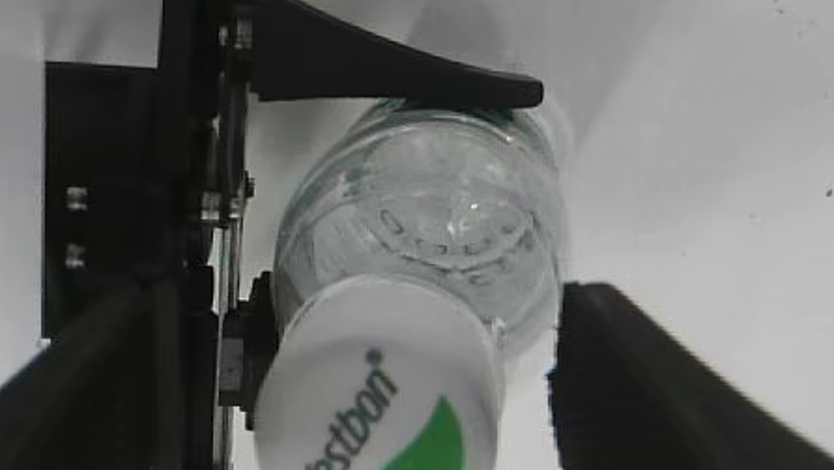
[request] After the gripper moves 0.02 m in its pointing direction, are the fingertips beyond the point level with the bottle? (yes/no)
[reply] no
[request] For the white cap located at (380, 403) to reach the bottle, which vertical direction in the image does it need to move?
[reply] up
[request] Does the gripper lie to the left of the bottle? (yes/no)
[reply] yes
